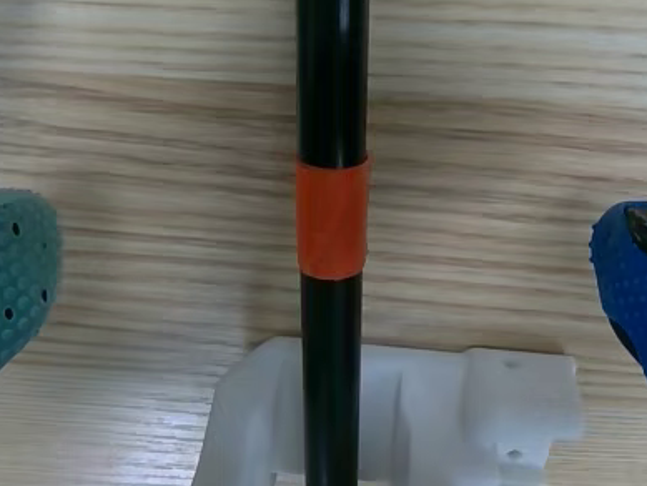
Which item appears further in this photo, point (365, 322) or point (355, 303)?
point (365, 322)

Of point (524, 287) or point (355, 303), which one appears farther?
point (524, 287)

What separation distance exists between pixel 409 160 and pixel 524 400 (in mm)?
60

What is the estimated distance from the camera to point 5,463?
0.21 m

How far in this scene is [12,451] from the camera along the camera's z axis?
0.672 ft

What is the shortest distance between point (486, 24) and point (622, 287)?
5.4 centimetres

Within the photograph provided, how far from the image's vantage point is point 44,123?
5.61 inches

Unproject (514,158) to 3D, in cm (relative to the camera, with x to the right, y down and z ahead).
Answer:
(4.0, -1.8, 13.3)

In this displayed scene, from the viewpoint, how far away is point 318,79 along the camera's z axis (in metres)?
0.10

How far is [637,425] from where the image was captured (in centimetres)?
17.2

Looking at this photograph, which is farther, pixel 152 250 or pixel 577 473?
pixel 577 473

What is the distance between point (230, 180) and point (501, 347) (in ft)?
0.26

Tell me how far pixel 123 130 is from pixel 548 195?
0.301 feet

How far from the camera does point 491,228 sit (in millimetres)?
143

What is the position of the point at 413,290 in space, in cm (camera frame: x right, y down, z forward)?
(2.2, 1.1, 15.5)

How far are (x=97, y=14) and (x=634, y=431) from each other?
16.7cm

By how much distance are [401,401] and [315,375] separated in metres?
0.04

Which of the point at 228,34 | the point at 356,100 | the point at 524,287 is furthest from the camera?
the point at 524,287

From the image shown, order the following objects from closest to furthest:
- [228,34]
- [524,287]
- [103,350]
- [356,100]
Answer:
[356,100], [228,34], [524,287], [103,350]

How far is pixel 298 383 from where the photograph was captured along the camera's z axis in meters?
0.16

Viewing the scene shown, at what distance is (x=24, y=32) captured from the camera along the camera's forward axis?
0.13 m

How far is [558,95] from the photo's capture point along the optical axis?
125 millimetres

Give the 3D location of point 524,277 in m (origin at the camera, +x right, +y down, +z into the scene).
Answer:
(0.047, 0.008, 0.149)
